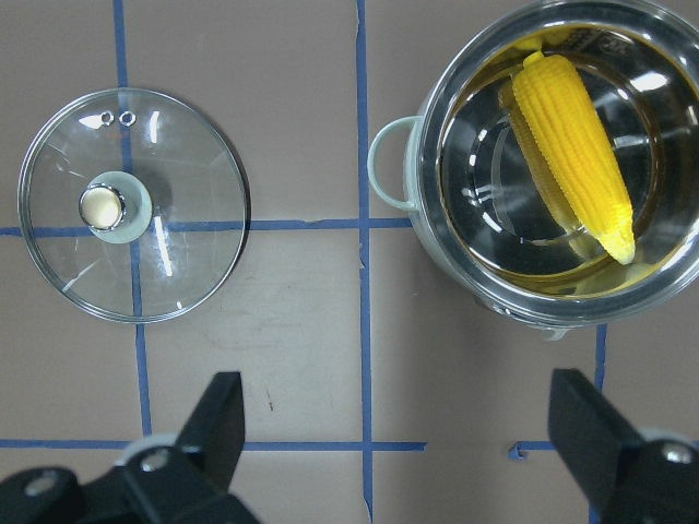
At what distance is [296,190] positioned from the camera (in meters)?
0.514

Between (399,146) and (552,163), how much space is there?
147mm

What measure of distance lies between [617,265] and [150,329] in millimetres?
456

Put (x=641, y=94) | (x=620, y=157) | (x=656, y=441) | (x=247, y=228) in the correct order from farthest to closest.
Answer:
1. (x=247, y=228)
2. (x=620, y=157)
3. (x=641, y=94)
4. (x=656, y=441)

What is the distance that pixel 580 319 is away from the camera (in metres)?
0.375

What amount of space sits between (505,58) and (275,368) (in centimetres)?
36.5

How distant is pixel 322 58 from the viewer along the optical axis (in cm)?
49.7

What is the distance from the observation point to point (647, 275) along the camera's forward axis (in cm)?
38.9

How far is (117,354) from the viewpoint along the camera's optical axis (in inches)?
21.41

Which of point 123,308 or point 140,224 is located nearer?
point 140,224

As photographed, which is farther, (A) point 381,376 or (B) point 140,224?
(A) point 381,376

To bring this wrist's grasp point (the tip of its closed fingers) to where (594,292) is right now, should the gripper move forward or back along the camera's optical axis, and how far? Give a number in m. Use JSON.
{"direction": "forward", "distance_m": 0.239}

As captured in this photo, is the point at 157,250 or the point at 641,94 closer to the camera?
the point at 641,94

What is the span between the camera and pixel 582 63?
0.419 metres

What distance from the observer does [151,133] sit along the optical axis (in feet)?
1.688

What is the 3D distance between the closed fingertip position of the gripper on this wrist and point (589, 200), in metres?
0.318

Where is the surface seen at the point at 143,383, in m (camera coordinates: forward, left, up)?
(0.547, 0.230, -0.132)

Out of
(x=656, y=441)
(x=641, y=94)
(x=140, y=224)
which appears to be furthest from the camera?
(x=140, y=224)

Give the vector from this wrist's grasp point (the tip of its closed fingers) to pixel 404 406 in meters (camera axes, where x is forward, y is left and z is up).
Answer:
(0.376, -0.037, -0.115)

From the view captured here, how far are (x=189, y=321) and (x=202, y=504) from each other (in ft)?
1.582

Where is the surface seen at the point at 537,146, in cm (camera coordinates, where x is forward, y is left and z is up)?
(45.2, -15.9, 10.0)

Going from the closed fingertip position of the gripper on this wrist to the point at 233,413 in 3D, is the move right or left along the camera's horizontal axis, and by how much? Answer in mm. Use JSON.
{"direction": "left", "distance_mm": 44}

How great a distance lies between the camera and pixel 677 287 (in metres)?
0.375

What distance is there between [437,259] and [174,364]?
1.011 feet

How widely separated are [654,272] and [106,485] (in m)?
0.399

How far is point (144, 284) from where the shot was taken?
534 mm

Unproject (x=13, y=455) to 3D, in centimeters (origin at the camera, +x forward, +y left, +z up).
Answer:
(56.2, 38.2, -21.7)
